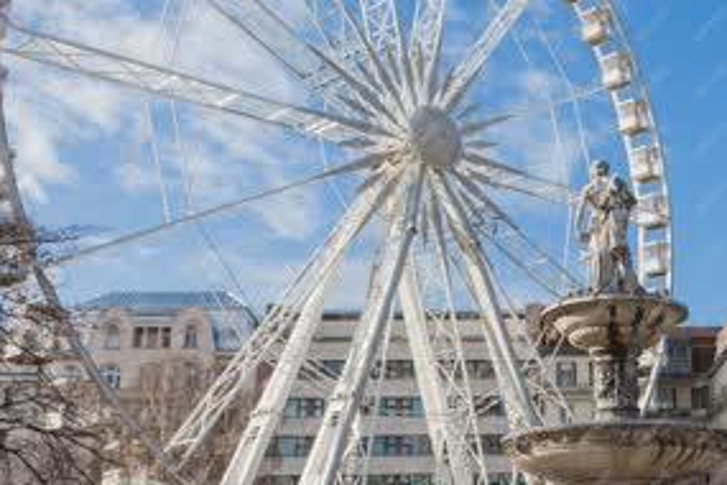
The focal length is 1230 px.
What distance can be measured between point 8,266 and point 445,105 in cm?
1170

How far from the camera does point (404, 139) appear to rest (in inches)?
1062

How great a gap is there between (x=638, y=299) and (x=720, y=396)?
196 ft

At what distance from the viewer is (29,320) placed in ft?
70.5

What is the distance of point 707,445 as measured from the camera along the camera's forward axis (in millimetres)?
14005

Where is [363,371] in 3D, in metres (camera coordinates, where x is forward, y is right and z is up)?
(25.22, 0.03, -2.62)

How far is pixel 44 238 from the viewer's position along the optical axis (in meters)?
19.7

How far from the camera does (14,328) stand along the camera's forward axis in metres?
22.3

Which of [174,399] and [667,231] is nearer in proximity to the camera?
[667,231]

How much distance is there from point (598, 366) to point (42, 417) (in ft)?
32.5

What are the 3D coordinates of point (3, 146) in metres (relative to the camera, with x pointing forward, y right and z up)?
(22.46, -6.14, 1.65)

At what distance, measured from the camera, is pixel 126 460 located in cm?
2374

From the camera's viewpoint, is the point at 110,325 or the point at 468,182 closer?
the point at 468,182

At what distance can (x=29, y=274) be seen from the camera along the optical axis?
21.3 m

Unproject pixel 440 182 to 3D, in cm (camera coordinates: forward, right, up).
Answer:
(2772, 174, 135)

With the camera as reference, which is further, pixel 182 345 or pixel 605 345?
pixel 182 345

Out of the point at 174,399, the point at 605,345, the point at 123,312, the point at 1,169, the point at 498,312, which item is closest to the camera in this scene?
the point at 605,345

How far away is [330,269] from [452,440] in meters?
6.74

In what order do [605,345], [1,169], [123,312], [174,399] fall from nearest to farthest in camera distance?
1. [605,345]
2. [1,169]
3. [174,399]
4. [123,312]

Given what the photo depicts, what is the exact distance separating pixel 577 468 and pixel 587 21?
2047 cm

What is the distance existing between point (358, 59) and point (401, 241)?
13.7 ft

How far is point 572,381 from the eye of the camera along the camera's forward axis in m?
74.6

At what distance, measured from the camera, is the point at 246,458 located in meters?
26.1
